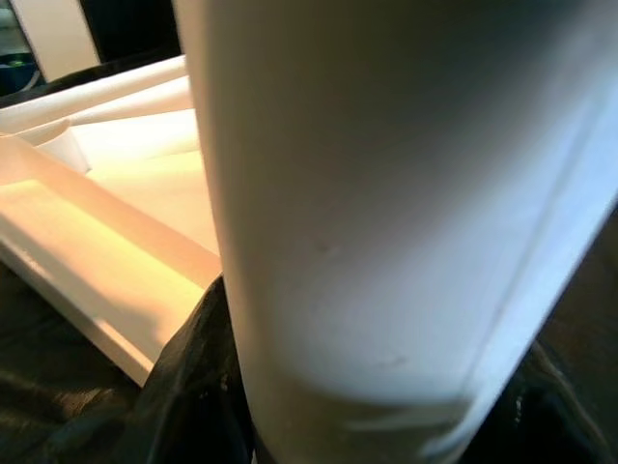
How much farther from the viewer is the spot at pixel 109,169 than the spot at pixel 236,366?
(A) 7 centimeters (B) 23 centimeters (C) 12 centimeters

B

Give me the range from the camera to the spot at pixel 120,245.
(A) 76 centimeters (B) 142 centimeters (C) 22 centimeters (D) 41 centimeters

C

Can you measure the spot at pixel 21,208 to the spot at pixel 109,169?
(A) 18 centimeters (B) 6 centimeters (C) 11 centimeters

B

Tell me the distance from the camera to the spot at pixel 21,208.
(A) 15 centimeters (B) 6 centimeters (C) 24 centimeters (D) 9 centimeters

C

